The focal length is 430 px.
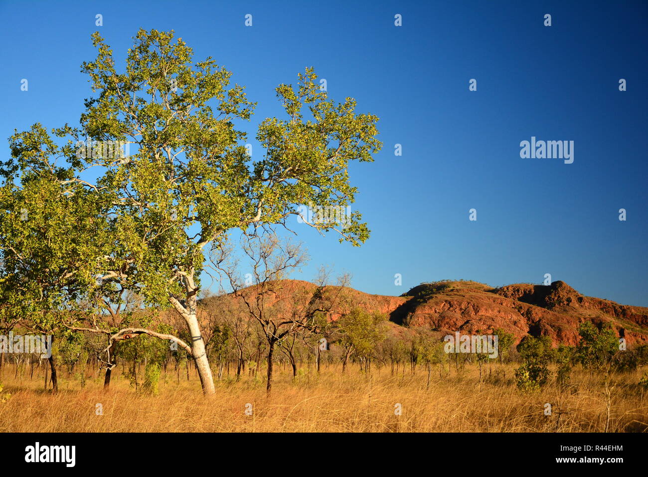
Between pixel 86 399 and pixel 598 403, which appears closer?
pixel 598 403

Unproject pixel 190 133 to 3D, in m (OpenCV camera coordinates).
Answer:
(-4.91, -3.84, 15.68)

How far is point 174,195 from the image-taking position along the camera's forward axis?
13570mm

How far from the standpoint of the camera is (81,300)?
14508 millimetres

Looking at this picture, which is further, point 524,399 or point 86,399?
point 86,399

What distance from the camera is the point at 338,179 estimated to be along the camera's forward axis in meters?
16.3

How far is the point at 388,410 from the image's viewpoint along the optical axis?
9320 mm

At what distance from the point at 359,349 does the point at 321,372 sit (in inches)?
158

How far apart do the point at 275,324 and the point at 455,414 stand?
28.5ft

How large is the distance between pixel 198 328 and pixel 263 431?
9.33 metres

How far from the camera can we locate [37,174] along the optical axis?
49.7ft

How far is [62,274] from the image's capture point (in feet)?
41.5

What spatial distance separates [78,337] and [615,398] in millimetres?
18192

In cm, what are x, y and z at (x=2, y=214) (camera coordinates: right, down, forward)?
(-929, -68, 1231)

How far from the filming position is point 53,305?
12.6 meters

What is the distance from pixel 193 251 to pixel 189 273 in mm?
2386

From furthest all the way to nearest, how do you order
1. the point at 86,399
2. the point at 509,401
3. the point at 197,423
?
the point at 86,399
the point at 509,401
the point at 197,423

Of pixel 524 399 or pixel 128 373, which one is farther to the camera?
pixel 128 373

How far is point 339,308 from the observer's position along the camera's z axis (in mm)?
26656

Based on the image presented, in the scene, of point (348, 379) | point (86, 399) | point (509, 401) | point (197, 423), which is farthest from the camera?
point (348, 379)

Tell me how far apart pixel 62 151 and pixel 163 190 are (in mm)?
5301

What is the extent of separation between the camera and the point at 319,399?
34.3ft

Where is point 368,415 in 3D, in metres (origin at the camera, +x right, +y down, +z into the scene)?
(0.93, 3.73, 8.97)
